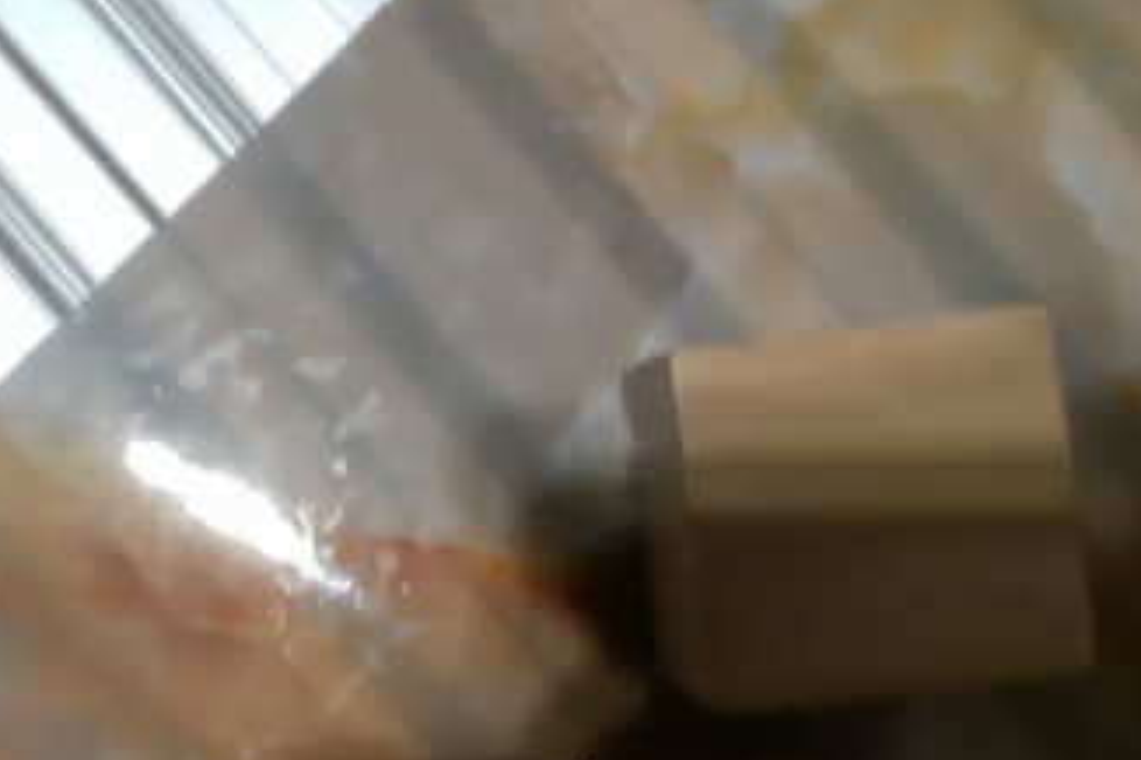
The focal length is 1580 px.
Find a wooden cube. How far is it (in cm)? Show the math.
Pixel: (852, 453)
Opposite edges: (835, 333), (883, 695)
Apparent size = √((883 − 835)² + (695 − 333)²) = 365 px
Real size ≈ 5.8 cm
Distance from the camera = focal length × real size ÷ apparent size = 1580 × 5.8 ÷ 365 = 25.1 cm
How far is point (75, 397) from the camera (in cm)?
31.5
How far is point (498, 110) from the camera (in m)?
0.313
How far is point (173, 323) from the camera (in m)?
0.315
